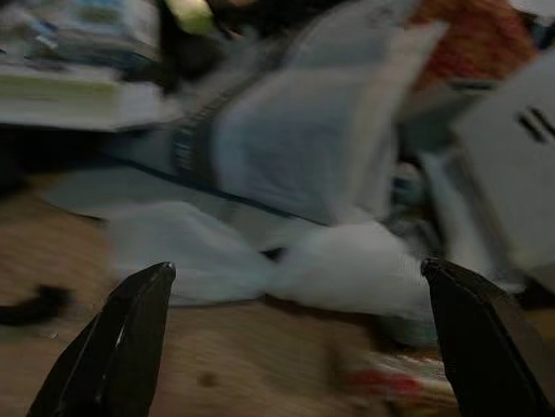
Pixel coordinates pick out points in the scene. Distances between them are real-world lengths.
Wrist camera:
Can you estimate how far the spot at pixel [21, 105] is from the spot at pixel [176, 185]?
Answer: 8.7 cm
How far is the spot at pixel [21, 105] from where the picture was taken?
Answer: 21.9 cm
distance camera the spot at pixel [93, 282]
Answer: 19.0 cm
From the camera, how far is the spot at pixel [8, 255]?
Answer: 20.0 cm
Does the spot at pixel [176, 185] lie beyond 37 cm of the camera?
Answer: No
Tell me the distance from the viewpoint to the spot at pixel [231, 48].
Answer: 31.0 cm
